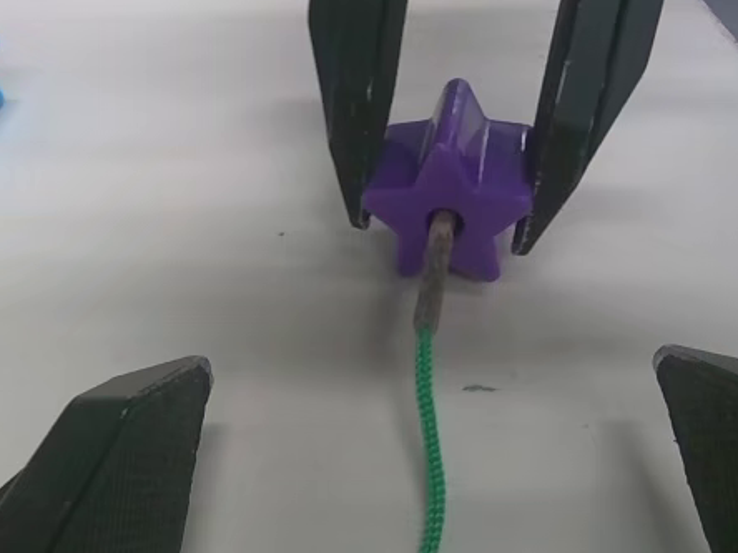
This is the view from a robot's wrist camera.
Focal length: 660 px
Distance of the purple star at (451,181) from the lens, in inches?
4.7
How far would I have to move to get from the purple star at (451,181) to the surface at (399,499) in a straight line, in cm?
5.6
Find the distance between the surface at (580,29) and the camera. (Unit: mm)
113
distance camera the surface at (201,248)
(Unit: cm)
14.6
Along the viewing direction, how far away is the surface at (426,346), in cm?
11.5
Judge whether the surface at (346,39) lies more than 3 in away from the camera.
yes
